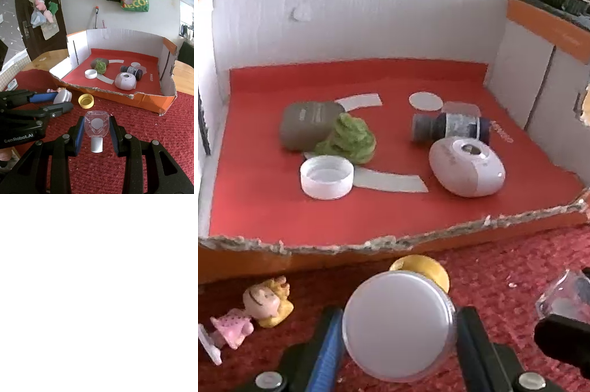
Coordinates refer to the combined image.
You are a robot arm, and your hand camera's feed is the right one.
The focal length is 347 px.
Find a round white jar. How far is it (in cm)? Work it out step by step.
Position in the image: (397, 326)
Edges: (399, 270), (399, 381)
Apparent size = 381 - 270 = 111 px
Real size: about 3.8 cm
Distance = focal length * real size / apparent size = 347 * 3.8 / 111 = 11.9 cm
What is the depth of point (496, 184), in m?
0.217
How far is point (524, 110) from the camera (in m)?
0.298
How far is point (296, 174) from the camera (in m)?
0.216
